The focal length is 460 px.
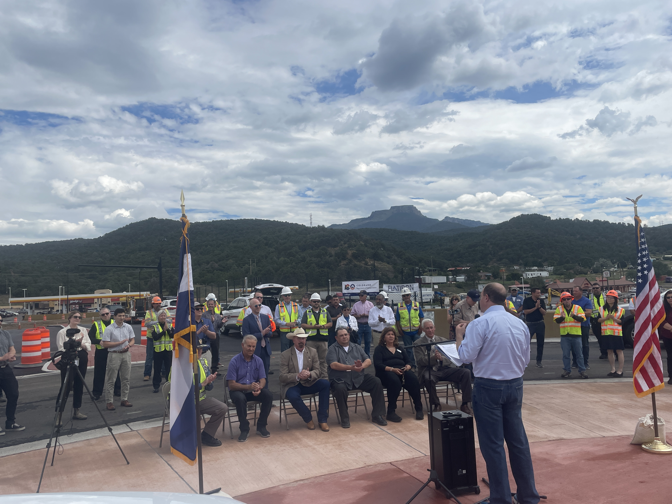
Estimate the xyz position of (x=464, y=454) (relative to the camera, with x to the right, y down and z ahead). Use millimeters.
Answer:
(1237, 1955, 4426)

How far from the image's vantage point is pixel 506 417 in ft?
12.9

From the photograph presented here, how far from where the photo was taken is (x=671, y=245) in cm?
5159

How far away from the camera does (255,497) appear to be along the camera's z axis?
451cm

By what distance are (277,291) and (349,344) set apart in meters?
23.7

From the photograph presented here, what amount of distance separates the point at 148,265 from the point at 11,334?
43.0 meters

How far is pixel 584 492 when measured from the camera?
4.36 meters

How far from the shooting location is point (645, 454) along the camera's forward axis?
17.4 ft

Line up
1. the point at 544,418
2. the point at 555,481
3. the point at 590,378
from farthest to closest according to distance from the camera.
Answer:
the point at 590,378
the point at 544,418
the point at 555,481

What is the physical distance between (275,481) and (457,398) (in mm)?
4448

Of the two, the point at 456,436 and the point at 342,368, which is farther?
the point at 342,368

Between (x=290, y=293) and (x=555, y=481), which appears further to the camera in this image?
(x=290, y=293)

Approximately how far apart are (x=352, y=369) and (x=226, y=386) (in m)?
2.05

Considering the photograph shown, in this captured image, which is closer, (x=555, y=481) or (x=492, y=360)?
(x=492, y=360)

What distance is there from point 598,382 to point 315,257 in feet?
182

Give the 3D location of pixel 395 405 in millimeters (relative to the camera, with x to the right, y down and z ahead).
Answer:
(909, 2366, 7070)

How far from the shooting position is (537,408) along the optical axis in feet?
24.4

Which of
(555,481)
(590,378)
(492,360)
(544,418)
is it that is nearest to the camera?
(492,360)

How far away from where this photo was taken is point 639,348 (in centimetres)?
608

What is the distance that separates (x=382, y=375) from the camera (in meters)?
7.19

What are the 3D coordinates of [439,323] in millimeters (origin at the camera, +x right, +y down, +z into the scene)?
(4302, 2980, 19078)

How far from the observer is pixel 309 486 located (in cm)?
471

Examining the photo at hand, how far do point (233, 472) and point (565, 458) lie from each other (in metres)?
3.77
